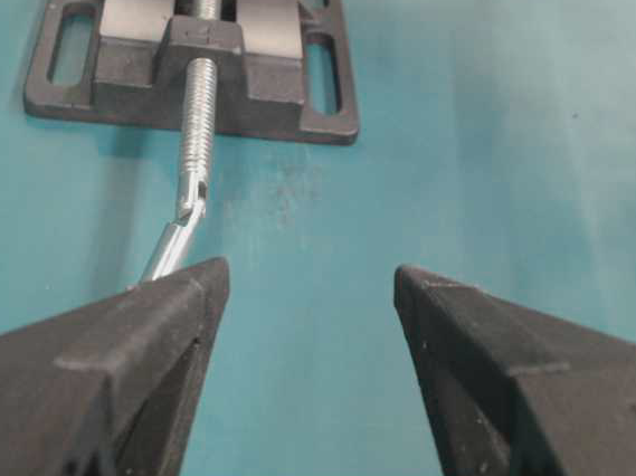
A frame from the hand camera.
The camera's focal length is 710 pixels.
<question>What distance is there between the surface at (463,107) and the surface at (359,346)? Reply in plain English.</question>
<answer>Around 162 millimetres.</answer>
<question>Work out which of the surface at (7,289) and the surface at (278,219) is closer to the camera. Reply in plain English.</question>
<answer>It looks like the surface at (7,289) is nearer.</answer>
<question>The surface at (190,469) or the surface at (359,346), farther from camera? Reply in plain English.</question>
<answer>The surface at (359,346), I'd say.</answer>
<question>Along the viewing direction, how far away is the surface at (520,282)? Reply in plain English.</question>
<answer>324 millimetres or so.</answer>
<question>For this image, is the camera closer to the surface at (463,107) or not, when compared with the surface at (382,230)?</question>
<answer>no</answer>
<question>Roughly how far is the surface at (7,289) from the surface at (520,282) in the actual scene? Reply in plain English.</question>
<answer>Estimated: 217 millimetres.</answer>
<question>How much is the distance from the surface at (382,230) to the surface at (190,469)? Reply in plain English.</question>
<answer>Straight line: 136 millimetres.</answer>
